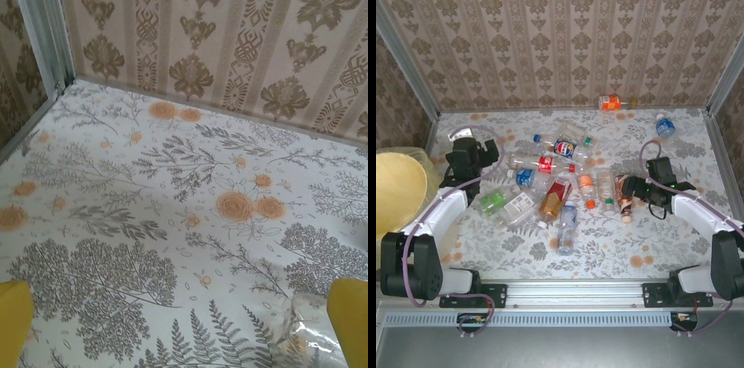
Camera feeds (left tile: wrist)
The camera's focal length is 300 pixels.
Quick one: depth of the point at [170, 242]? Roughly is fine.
31 centimeters

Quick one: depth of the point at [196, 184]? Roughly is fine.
35 centimeters

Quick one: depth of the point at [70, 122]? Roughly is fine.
40 centimeters

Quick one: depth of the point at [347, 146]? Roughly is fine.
42 centimeters

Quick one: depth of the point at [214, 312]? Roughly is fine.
27 centimeters

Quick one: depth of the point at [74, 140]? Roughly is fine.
38 centimeters

